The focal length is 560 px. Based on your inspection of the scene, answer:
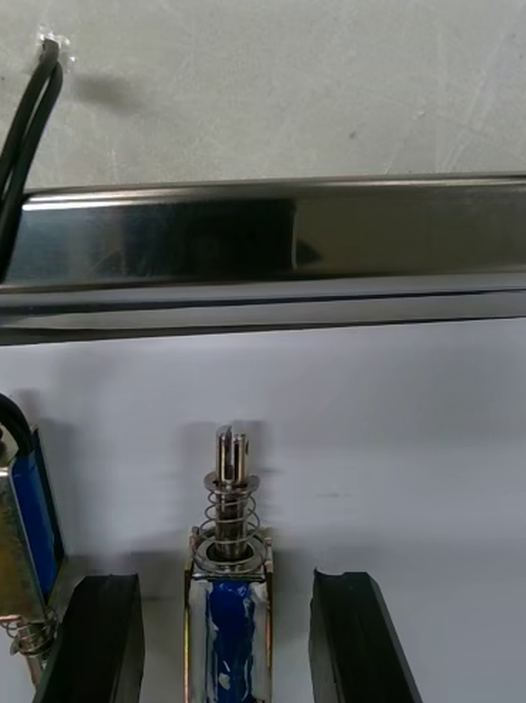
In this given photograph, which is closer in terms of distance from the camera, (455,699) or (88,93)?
(88,93)

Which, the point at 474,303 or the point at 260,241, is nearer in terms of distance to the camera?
the point at 260,241

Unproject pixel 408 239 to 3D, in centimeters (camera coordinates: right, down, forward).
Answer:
(1.8, -1.4, 6.9)

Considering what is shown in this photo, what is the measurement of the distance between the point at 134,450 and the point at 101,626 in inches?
1.15

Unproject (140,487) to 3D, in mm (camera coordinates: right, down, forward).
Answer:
(-23, 25, 104)

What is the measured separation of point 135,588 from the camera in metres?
0.098

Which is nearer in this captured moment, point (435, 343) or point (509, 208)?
point (509, 208)

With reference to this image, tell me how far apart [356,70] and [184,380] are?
61mm

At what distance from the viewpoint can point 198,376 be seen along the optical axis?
0.100 metres

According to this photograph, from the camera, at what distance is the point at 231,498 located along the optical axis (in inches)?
3.79

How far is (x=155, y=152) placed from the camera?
92 millimetres

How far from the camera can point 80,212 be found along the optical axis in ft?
0.207

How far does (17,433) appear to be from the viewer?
0.085 metres

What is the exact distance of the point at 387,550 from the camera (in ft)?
0.371

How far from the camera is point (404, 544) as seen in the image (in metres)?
0.113

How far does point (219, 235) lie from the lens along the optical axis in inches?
2.58

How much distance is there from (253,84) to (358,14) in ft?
0.067

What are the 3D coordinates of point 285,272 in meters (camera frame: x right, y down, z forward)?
(0.003, -0.010, 0.068)

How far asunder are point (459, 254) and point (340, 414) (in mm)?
44

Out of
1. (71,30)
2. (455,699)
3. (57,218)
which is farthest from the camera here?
(455,699)

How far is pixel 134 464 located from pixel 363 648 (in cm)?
4.8

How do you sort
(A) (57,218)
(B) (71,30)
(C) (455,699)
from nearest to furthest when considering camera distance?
1. (A) (57,218)
2. (B) (71,30)
3. (C) (455,699)
